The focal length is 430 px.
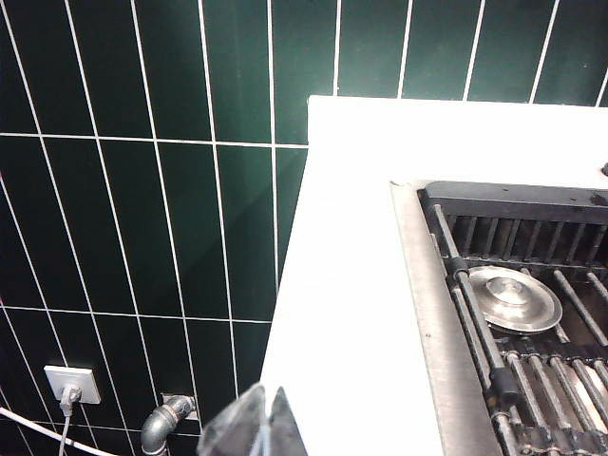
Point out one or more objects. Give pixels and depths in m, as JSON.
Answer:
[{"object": "round metal drain cover", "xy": [514, 299], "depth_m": 0.361}, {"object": "slatted rack", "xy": [532, 342], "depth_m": 0.340}, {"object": "metal pipe elbow", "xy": [164, 425], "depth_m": 0.750}, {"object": "wall socket", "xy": [71, 382], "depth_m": 0.801}]

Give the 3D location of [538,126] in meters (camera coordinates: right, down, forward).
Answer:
(0.268, -0.121, 0.514)

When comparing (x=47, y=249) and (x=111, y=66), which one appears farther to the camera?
(x=47, y=249)

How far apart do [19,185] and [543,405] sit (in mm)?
679

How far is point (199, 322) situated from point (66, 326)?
0.238 metres

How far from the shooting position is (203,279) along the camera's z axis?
0.668 meters

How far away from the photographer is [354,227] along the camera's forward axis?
0.358m

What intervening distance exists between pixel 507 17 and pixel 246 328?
1.843 ft

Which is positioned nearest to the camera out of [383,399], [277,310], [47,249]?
[383,399]

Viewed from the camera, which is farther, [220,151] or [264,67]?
[220,151]

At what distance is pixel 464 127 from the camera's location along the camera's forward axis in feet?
1.716

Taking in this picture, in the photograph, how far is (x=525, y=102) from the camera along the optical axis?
511mm

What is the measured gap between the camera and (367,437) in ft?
0.632

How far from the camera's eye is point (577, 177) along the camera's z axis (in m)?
0.467

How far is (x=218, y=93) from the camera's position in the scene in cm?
53.0

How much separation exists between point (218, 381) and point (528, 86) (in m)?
0.663

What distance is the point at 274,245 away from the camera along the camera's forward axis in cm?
62.8

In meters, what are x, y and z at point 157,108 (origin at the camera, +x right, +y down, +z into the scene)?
(-0.195, -0.151, 0.545)
